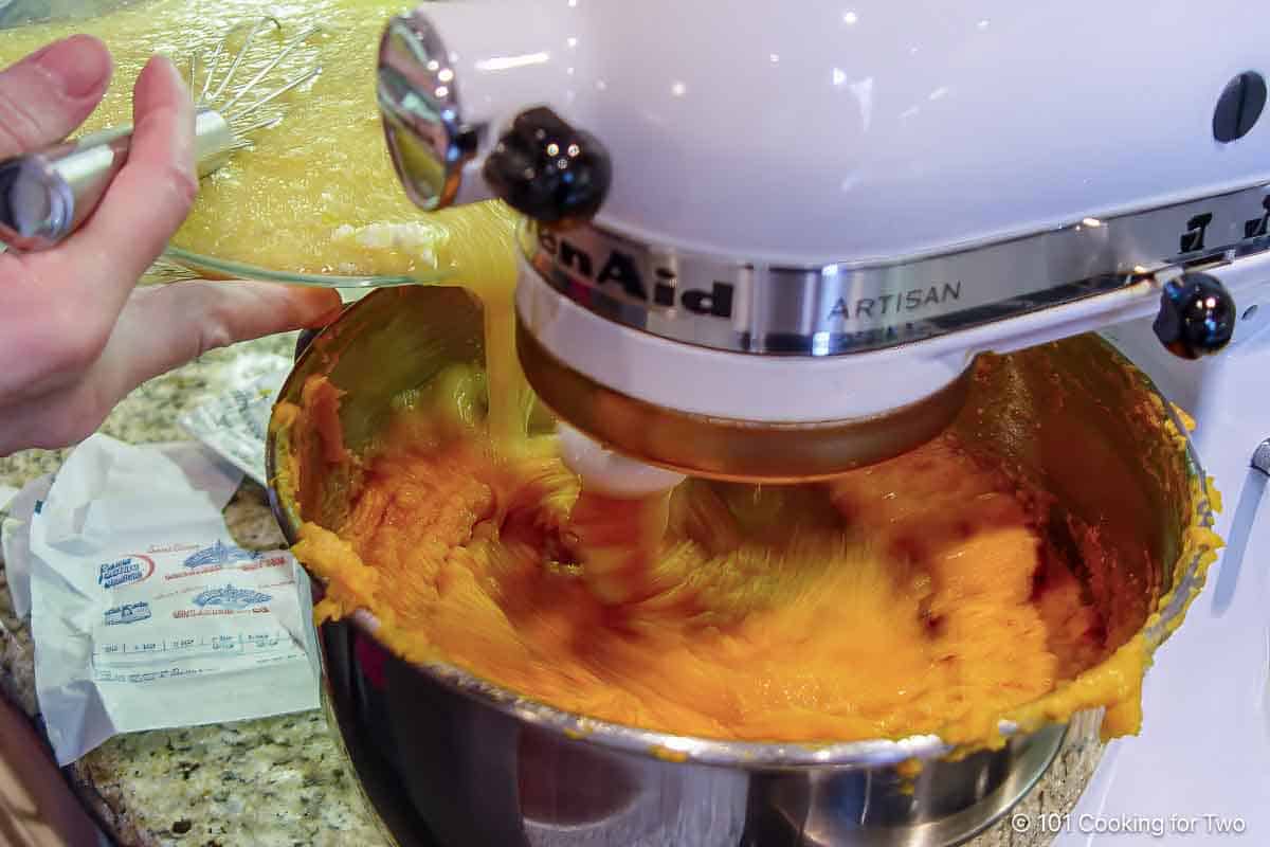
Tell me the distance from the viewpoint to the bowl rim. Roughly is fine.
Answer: I'd say 16 inches.
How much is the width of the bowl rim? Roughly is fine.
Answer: Probably around 7 inches.
